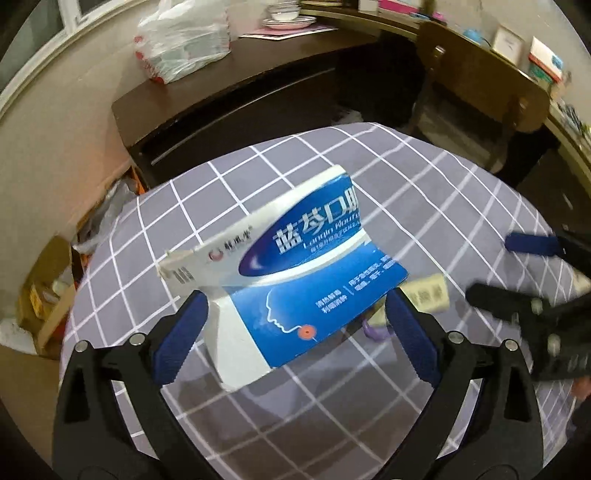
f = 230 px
Prompt: Need depth of the grey checked tablecloth at pixel (425, 207) from the camera. (Unit: cm) Round it. Tell me briefly.
Response: Close to 15 centimeters.

Prompt: What's the camera depth reading for the beige card at pixel (425, 295)? (Unit: cm) Round it. Tell me briefly.
Response: Around 11 centimeters.

Prompt: How far into the scene is the dark desk at pixel (259, 92), counting from the camera? (Unit: cm) Round it. Tell me briefly.
Response: Close to 45 centimeters.

Prompt: Report the depth value at the spot at pixel (439, 98). (Unit: cm) Round it. Answer in a sentence.
Response: That's 74 centimeters.

